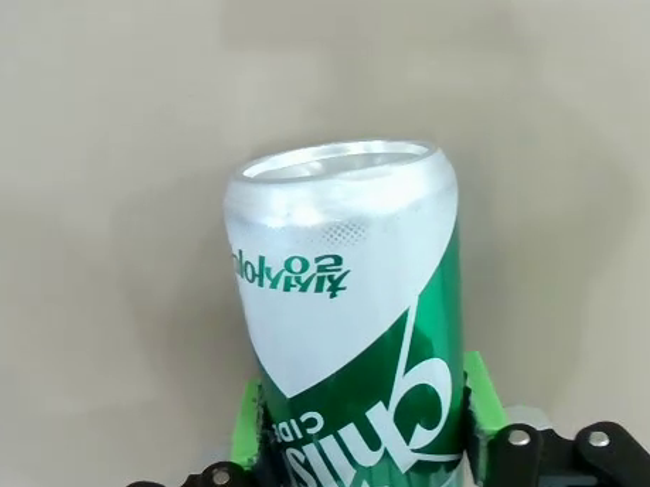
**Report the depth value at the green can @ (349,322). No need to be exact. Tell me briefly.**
The green can @ (349,322) lies at roughly 4in from the camera.

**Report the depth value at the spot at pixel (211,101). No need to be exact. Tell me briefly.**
The spot at pixel (211,101) lies at roughly 5in from the camera.

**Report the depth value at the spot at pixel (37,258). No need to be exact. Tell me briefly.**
The spot at pixel (37,258) lies at roughly 5in from the camera.

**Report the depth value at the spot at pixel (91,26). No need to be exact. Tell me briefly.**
The spot at pixel (91,26) lies at roughly 5in from the camera.

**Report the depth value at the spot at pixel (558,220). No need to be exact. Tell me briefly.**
The spot at pixel (558,220) lies at roughly 6in from the camera.

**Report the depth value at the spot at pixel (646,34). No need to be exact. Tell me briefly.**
The spot at pixel (646,34) lies at roughly 5in from the camera.

